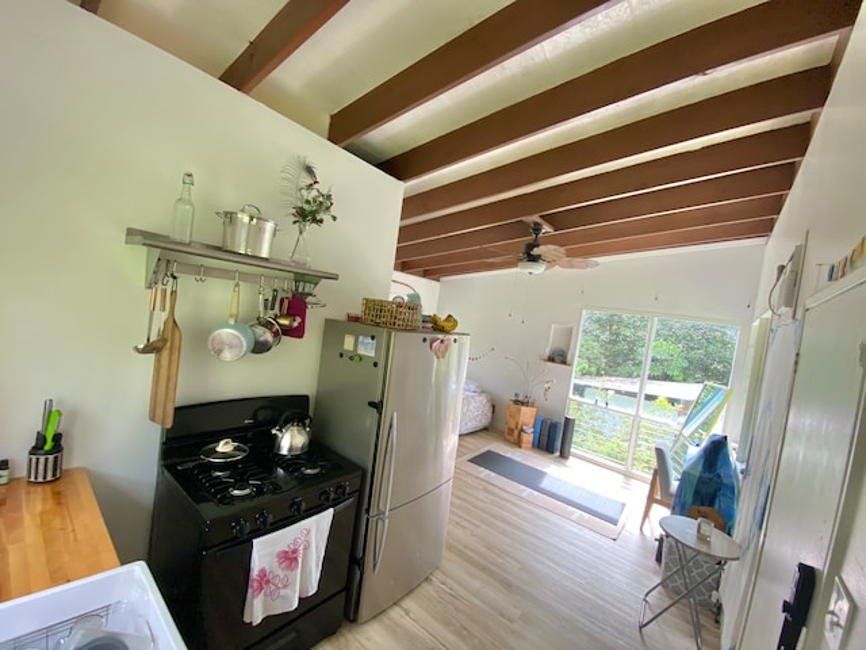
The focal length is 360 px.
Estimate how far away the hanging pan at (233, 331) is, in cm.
163.7
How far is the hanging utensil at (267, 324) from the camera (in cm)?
181.2
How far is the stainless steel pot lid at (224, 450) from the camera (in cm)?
168.8
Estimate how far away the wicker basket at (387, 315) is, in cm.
208.0
